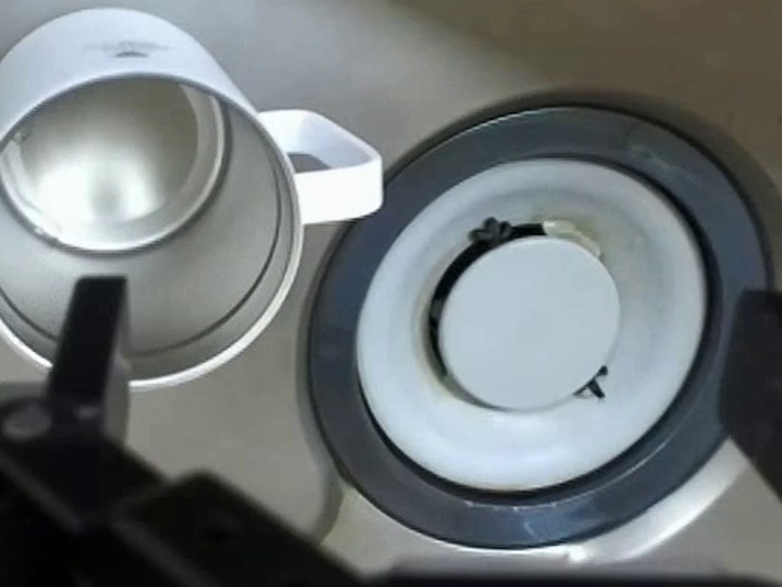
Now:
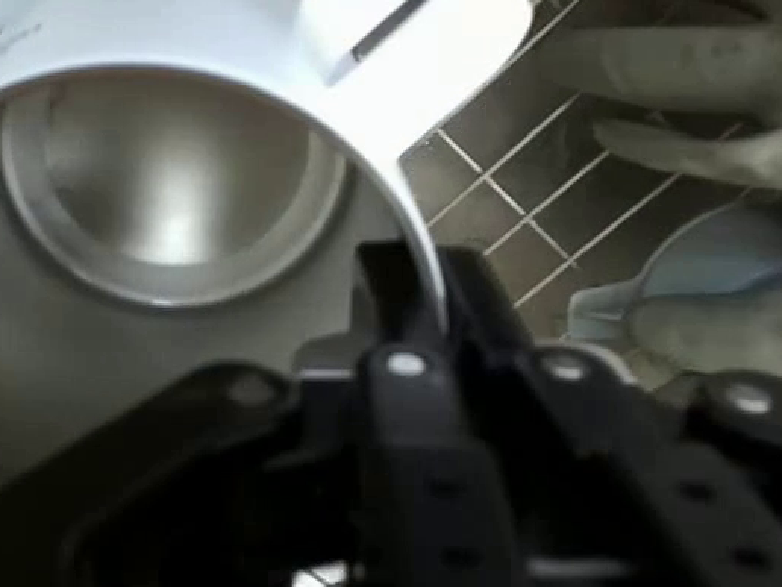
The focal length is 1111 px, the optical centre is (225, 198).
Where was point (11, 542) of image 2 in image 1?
on the gripper
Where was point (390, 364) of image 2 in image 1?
on the gripper
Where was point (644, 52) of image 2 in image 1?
out of view
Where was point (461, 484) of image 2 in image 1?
on the gripper
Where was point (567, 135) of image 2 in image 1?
out of view
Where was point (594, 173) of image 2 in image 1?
out of view
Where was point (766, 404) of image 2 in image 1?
on the gripper
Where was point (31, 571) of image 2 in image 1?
on the gripper
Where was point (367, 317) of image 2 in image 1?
on the gripper
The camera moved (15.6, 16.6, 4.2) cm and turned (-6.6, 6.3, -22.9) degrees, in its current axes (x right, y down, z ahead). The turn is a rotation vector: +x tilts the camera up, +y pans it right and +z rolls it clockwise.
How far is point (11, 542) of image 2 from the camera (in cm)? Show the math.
Match in image 1: it moves with the camera, so can't triangulate
Depth ≈ 9.6 cm
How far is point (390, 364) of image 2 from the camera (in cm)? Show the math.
Match in image 1: it moves with the camera, so can't triangulate
Depth ≈ 12.7 cm
